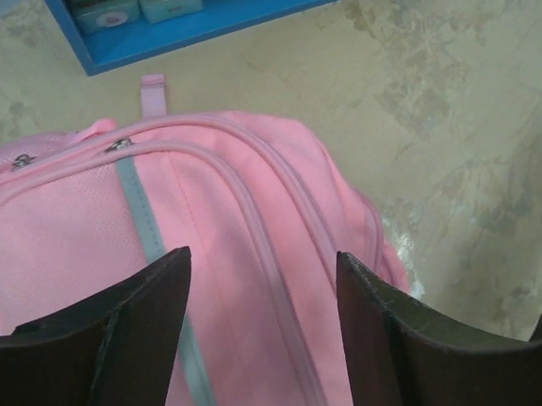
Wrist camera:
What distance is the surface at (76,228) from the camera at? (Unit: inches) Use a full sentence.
In camera coordinates, the surface at (76,228) has a depth of 7.3 in.
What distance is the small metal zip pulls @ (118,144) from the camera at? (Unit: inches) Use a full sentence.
In camera coordinates, the small metal zip pulls @ (118,144) has a depth of 7.8 in.
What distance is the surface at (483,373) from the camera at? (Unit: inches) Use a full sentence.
In camera coordinates, the surface at (483,373) has a depth of 1.7 in.
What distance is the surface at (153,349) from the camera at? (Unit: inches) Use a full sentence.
In camera coordinates, the surface at (153,349) has a depth of 4.2 in.
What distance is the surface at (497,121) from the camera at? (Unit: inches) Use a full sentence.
In camera coordinates, the surface at (497,121) has a depth of 18.0 in.
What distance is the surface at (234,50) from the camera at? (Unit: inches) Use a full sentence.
In camera coordinates, the surface at (234,50) has a depth of 17.6 in.
